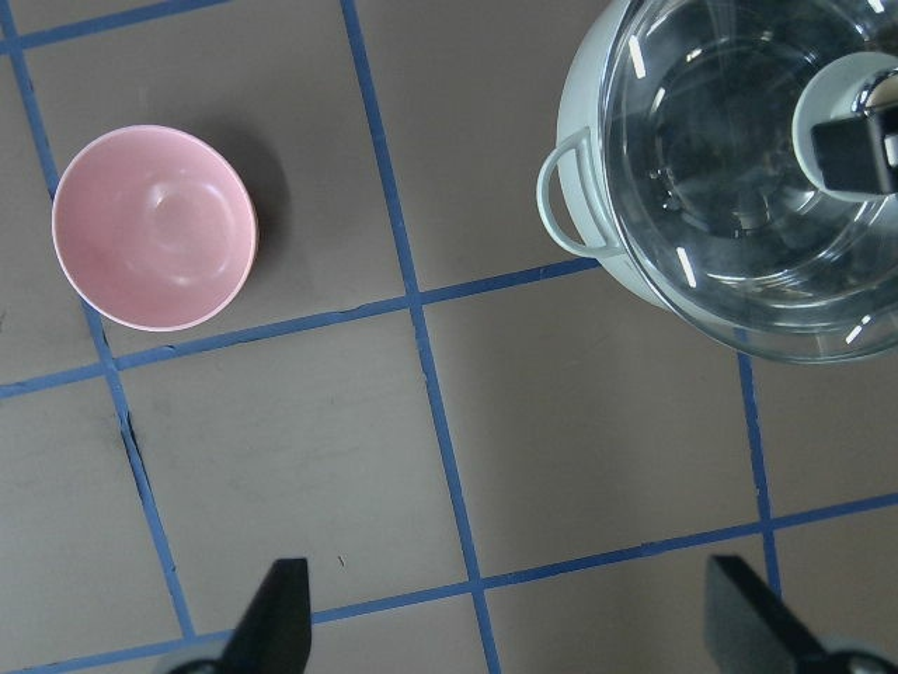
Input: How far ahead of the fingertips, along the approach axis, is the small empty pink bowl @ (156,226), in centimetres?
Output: 32.6 centimetres.
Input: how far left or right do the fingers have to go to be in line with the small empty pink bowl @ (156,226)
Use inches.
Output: It's 9.0 inches left.
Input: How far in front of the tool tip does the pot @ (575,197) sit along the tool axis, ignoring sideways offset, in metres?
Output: 0.260 metres more.
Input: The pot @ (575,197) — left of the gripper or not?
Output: No
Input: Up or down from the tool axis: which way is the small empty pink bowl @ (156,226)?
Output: Move up.
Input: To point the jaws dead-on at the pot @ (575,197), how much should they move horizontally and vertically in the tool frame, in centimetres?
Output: It's 6.5 centimetres right and 12.0 centimetres up.
